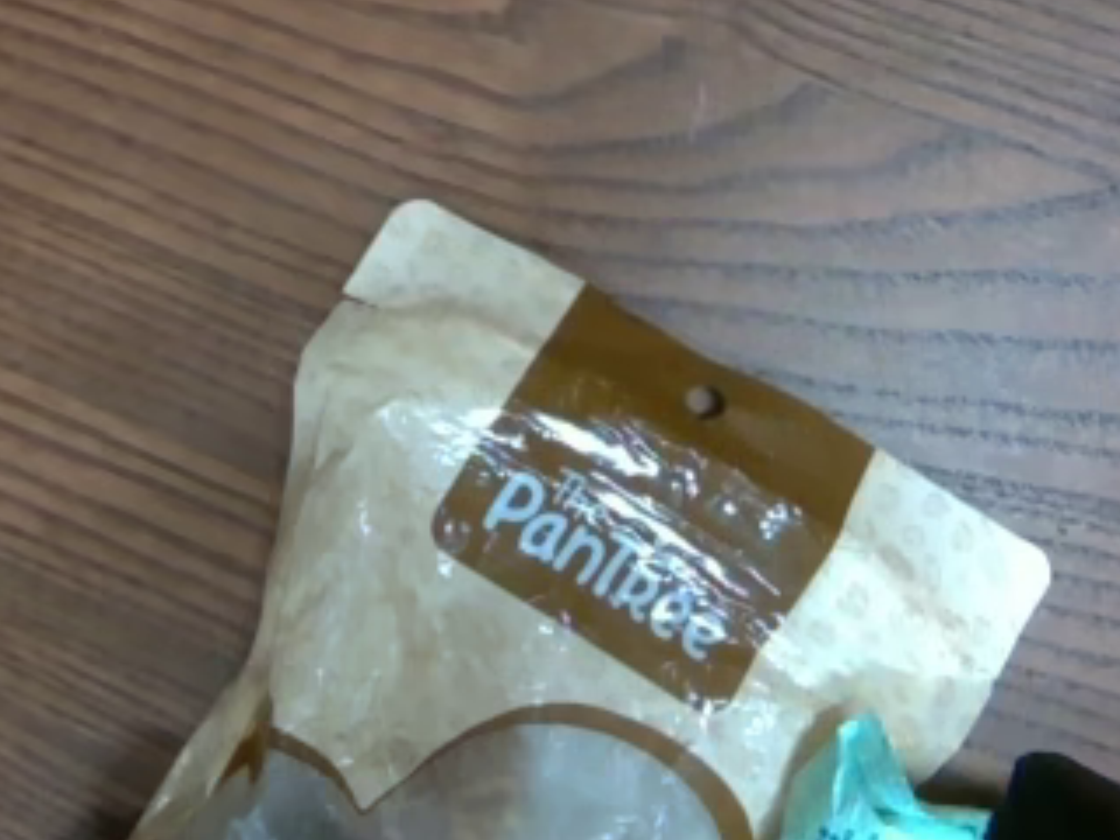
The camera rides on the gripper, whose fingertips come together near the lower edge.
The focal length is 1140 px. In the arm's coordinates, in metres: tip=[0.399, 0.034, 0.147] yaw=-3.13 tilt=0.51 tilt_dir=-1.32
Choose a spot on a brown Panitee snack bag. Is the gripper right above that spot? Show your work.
Brown Panitee snack bag: at (614, 575)
Spot straight below the gripper: (521, 601)
Error right in the image ≈ 0.018 m
Error up in the image ≈ 0.005 m
Image right, in the arm's axes = (cos(yaw), sin(yaw)) = (cos(-3.13), sin(-3.13)) = (-1.000, -0.012)
Image up, in the arm's axes = (-sin(yaw), cos(yaw)) = (0.012, -1.000)
Move = error right · image right + error up · image up = 0.018 · (-1.000, -0.012) + 0.005 · (0.012, -1.000) = (-0.018, -0.005) m
Target = tip + move = (0.399, 0.034) + (-0.018, -0.005) = (0.381, 0.029) m
Length of the move = √((-0.018)² + (-0.005)²) = 0.019 m
Lined up (within 0.02 m)? 0.019 < 0.02, so yes
